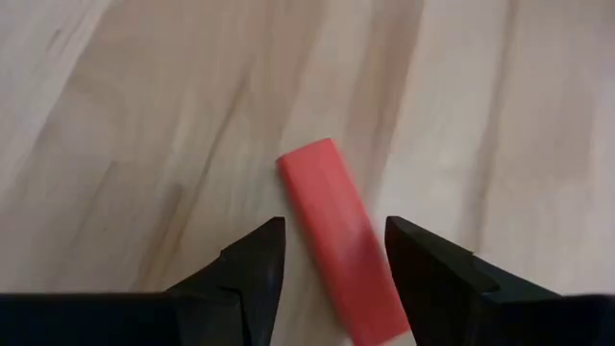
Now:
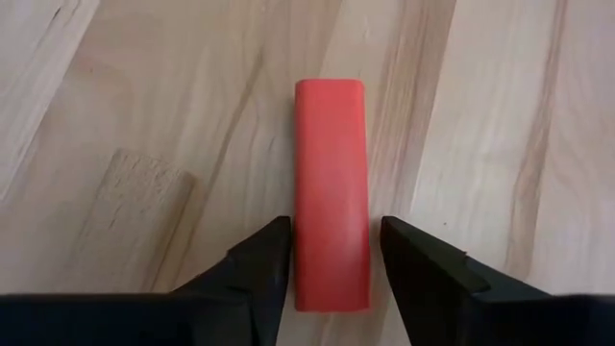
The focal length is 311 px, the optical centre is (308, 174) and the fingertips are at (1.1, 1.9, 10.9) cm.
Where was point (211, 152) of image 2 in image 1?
[197, 165]
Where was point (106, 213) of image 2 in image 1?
[100, 218]
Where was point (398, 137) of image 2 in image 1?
[366, 153]
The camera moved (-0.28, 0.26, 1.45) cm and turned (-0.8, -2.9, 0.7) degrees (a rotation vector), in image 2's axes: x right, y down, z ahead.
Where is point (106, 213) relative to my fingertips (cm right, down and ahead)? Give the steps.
Same point in image 1: (100, 218)
Lens distortion: small
Without the rotation = (100, 218) rotated by (0.8, 2.9, -0.7) degrees = (123, 215)
Disparity in x = 123 − 106 = 17 px
Pixels from centre = 123 − 308 = -185 px
Depth = (focal length × move right − pixels from centre × move ahead) / disparity = (311 × (-0.28) − (-185) × 1.45) / 17 = (-87.08 − (-268.25)) / 17 = 181.17 / 17 = 10.7 cm
Right of the camera = (x − centre x) × depth / focal length = (106 − 308) × 10.7 / 311 = -6.9 cm
Down from the camera = (y − centre y) × depth / focal length = (213 − 174) × 10.7 / 311 = 1.3 cm
From the fingertips = (right, down, depth) − fingertips = (-6.9, 1.3, 10.7) − (1.1, 1.9, 10.9) = (-8.0, -0.6, -0.2) cm
If I closed now, would that point be between the fingertips? no
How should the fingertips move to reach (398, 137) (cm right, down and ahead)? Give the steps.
Same point in image 1: (366, 153)
Lens distortion: small
Without the rotation = (366, 153) rotated by (0.8, 2.9, -0.7) degrees = (382, 148)
Disparity in x = 382 − 398 = -16 px
Pixels from centre = 382 − 308 = 74 px
Depth = (focal length × move right − pixels from centre × move ahead) / disparity = (311 × (-0.28) − 74 × 1.45) / (-16) = (-87.08 − 107.3) / (-16) = -194.38 / (-16) = 12.1 cm
Right of the camera = (x − centre x) × depth / focal length = (398 − 308) × 12.1 / 311 = 3.5 cm
Down from the camera = (y − centre y) × depth / focal length = (137 − 174) × 12.1 / 311 = -1.4 cm
From the fingertips = (right, down, depth) − fingertips = (3.5, -1.4, 12.1) − (1.1, 1.9, 10.9) = (2.4, -3.3, 1.2) cm
If I closed now, would that point be between the fingertips? no
